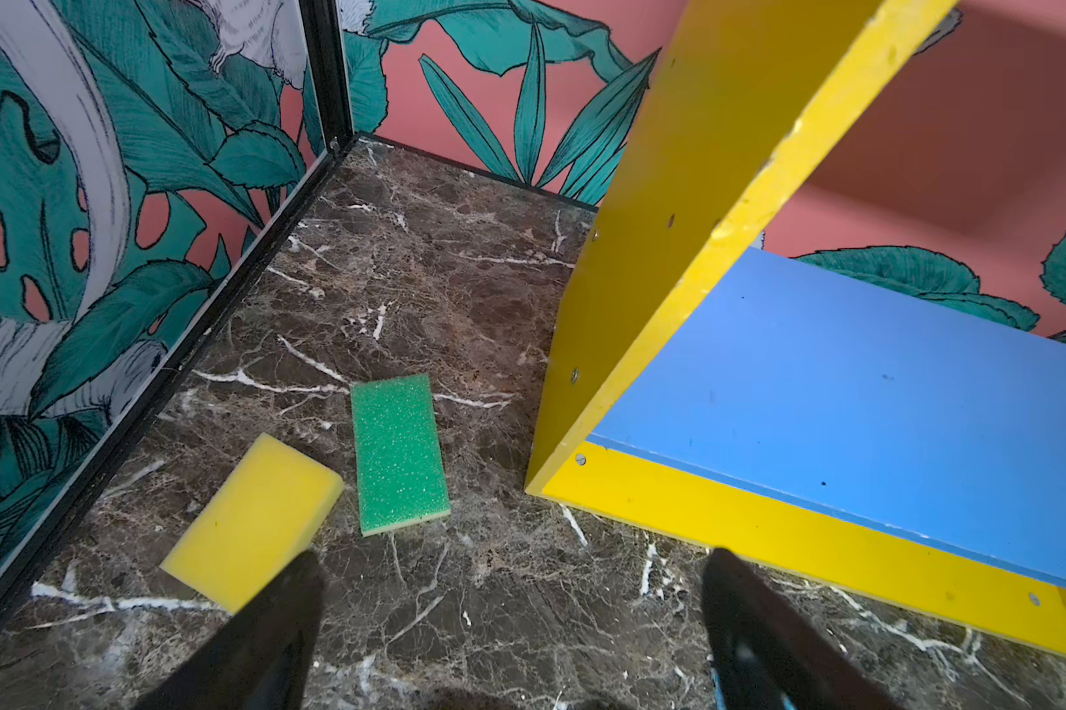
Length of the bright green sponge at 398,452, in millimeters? 115
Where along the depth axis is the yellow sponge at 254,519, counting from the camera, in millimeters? 312
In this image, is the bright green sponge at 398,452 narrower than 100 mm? yes
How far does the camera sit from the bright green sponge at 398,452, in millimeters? 363
